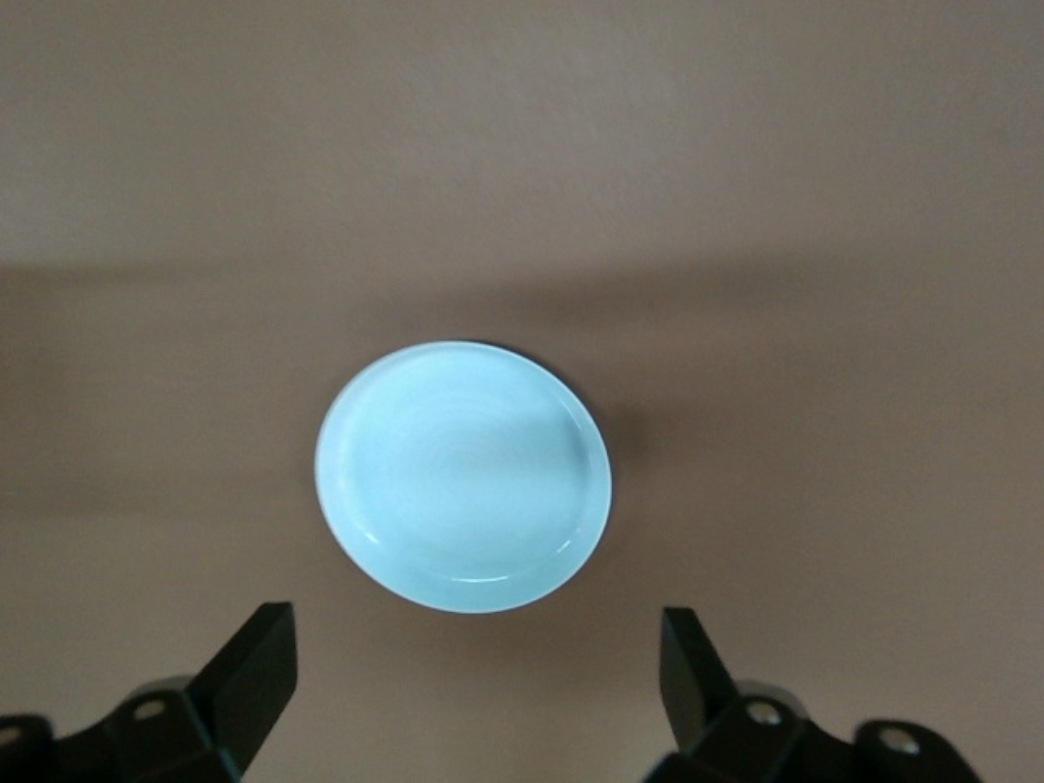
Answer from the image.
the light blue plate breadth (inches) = 7
